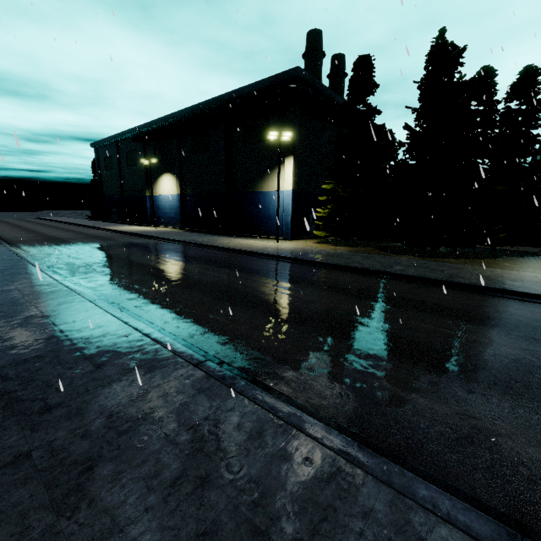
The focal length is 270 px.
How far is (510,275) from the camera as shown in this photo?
1385 centimetres

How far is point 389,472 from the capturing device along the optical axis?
10.6 feet

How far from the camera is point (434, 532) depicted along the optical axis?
2658 millimetres

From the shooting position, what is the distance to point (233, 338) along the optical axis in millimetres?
7129

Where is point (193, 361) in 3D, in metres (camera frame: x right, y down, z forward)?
(-1.57, 1.85, 5.50)

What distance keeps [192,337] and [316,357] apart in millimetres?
3253

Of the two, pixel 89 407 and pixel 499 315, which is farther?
pixel 499 315

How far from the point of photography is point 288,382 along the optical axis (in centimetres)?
535

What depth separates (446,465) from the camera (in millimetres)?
3656

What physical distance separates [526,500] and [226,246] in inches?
826

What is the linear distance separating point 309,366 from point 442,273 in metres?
11.5

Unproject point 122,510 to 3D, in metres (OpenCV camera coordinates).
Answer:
(-1.54, 2.48, 2.80)

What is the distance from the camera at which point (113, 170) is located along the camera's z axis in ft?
176

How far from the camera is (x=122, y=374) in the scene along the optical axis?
509 cm

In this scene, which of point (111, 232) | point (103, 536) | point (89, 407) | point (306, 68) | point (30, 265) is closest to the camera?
point (103, 536)

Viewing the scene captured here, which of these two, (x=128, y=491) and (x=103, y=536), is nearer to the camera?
(x=103, y=536)

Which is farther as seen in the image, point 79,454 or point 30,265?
point 30,265

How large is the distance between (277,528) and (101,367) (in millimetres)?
4320

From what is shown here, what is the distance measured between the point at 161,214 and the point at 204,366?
4459 cm

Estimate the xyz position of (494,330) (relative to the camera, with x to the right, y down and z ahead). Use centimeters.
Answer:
(653, 176, 787)

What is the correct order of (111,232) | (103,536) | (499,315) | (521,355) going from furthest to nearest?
(111,232) → (499,315) → (521,355) → (103,536)

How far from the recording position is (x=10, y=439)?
3.63 m

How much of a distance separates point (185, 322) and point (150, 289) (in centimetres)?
409
